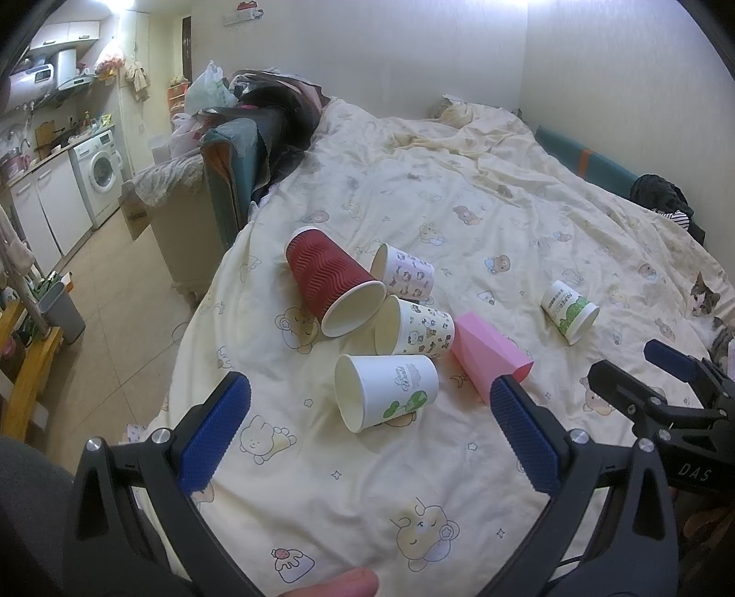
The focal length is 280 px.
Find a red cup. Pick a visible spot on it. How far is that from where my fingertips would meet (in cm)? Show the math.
Where the fingertips would meet: at (368, 368), depth ≈ 13.1 cm
Red cup: at (340, 293), depth ≈ 28.6 cm
Forward = object depth - fingertip depth = 28.6 - 13.1 = 15.5 cm
Right of the fingertips ≈ -2.8 cm
Down from the fingertips ≈ -3.7 cm
Straight-line distance = √(forward² + right² + down²) = √(15.5² + (-2.8)² + (-3.7)²) = 16.2 cm
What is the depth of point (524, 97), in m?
1.295
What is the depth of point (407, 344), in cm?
27.6
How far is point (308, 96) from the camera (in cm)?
102.3
